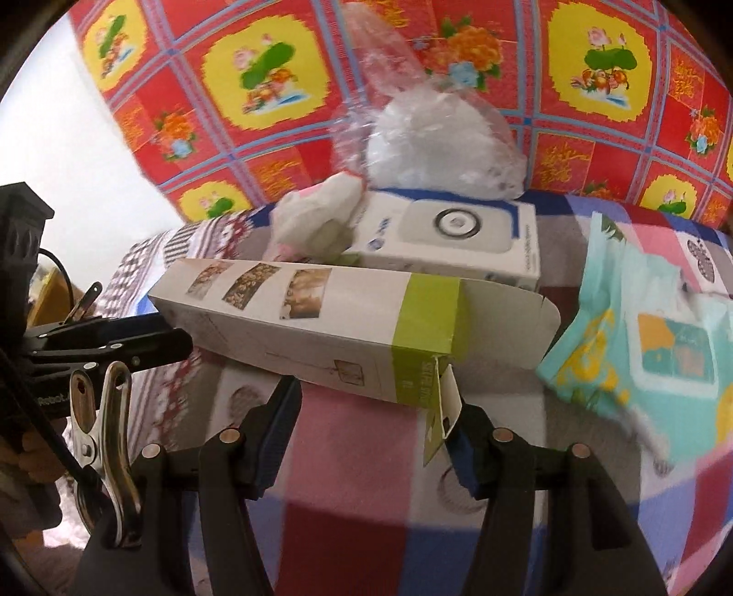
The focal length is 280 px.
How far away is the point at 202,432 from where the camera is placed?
0.17 meters

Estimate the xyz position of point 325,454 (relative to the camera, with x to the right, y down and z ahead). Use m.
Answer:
(-0.024, 0.085, 0.148)

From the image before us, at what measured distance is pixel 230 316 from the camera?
12.2 centimetres

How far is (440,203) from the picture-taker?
19.1 cm

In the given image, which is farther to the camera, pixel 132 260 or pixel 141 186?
pixel 132 260

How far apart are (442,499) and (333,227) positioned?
182 millimetres

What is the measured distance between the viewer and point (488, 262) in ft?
0.51

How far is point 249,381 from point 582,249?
0.908 feet

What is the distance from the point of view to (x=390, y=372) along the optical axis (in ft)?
0.37

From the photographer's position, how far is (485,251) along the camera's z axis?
16.0 centimetres

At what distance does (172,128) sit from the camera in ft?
0.66

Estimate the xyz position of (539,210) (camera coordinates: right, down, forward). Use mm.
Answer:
(154, -87, 208)

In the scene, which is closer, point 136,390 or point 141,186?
point 136,390

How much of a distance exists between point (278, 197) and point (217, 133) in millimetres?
106

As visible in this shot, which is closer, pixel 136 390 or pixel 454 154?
pixel 454 154

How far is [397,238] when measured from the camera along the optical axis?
7.19 inches

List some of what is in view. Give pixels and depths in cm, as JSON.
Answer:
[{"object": "long white box", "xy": [320, 330], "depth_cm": 10.9}]

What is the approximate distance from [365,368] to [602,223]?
0.16 m
